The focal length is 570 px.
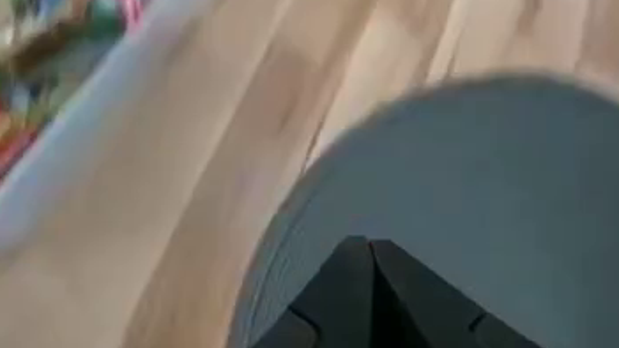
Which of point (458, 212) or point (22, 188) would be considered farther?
point (458, 212)

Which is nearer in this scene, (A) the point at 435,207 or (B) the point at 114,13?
(B) the point at 114,13

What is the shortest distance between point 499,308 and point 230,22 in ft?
0.672

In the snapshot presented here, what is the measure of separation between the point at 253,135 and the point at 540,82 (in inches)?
7.29

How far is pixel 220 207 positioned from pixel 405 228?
94 mm

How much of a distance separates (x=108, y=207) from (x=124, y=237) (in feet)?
0.051

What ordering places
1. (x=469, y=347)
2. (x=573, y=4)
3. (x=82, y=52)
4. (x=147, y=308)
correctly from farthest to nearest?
(x=573, y=4) > (x=147, y=308) > (x=82, y=52) > (x=469, y=347)

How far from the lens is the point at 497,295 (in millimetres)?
293

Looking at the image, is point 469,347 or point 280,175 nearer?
point 469,347

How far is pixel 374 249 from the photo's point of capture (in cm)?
9.7

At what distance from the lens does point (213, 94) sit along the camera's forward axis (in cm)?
28.9

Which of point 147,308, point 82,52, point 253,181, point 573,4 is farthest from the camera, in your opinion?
point 573,4

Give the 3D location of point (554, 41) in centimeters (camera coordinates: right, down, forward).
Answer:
(15.9, -8.6, 36.6)

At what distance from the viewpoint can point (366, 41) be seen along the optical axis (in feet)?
1.067

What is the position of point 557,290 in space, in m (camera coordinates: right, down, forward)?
(0.134, 0.063, 0.304)

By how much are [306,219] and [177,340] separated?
0.080 meters

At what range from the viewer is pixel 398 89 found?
0.320 m

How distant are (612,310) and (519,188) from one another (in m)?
0.083

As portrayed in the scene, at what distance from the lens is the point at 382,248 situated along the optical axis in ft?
0.323

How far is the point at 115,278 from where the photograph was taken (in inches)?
9.75

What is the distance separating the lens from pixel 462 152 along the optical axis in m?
0.316

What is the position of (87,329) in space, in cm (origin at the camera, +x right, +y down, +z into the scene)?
(-9.1, 6.4, 23.8)

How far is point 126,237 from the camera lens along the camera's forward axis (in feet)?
0.836
